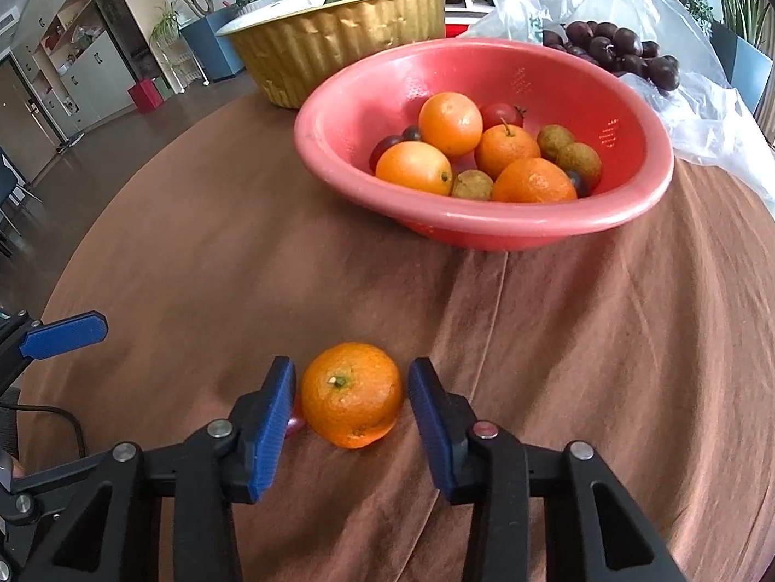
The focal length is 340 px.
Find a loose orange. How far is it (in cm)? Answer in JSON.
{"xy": [351, 395], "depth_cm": 10.4}
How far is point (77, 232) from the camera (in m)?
1.44
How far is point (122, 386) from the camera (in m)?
0.16
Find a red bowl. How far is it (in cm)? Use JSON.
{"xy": [618, 217], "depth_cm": 8.0}
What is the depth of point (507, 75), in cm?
18.6
